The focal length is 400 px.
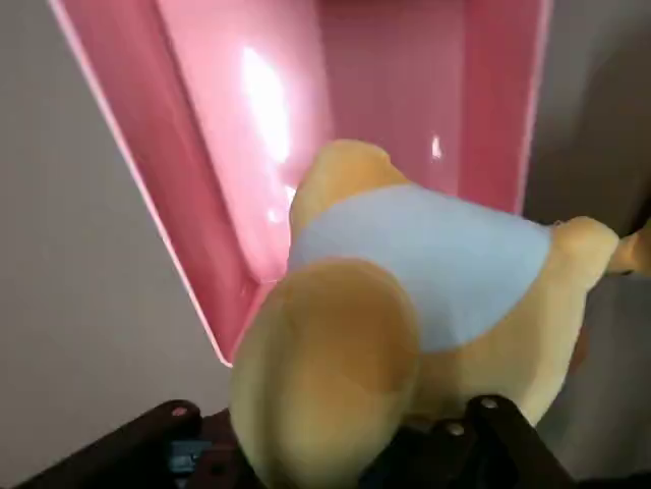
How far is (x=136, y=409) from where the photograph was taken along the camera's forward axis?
53.7 centimetres

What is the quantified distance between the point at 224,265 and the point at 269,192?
0.260ft

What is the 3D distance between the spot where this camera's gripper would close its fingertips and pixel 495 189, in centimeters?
20.2

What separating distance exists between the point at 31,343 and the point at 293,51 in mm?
447

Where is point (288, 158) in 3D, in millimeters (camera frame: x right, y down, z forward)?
(-34, -81, 349)

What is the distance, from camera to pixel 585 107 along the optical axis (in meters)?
0.33

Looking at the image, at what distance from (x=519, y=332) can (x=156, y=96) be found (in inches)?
10.49

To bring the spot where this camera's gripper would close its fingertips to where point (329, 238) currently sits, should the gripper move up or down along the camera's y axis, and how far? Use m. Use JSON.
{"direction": "up", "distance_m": 0.054}

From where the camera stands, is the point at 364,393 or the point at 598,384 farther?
the point at 598,384

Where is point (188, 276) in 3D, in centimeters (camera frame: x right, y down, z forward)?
(-10.3, 2.0, 29.4)

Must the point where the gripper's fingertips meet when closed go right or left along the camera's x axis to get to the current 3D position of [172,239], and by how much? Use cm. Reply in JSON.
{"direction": "left", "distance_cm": 10.0}

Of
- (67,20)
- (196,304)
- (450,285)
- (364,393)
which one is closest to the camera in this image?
(364,393)

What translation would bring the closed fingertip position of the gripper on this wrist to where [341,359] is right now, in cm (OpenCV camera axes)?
(1.1, -2.7, -6.9)

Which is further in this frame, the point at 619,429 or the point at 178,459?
the point at 619,429

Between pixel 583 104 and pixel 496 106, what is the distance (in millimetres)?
126

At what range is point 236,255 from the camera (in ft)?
1.30

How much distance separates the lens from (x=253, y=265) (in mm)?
412

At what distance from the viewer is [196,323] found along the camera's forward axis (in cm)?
45.4

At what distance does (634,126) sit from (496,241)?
32.2cm

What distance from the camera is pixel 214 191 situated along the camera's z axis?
1.164ft

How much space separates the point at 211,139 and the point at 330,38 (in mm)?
127

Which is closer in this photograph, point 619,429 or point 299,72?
point 299,72

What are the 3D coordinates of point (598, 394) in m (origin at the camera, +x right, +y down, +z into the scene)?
(0.383, 0.204, 0.552)

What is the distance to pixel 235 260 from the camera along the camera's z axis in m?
0.39

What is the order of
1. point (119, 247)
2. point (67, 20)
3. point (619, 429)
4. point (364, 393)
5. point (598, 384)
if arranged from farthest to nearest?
point (619, 429), point (598, 384), point (119, 247), point (67, 20), point (364, 393)

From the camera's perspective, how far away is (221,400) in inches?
21.06

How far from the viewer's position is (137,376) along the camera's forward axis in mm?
500
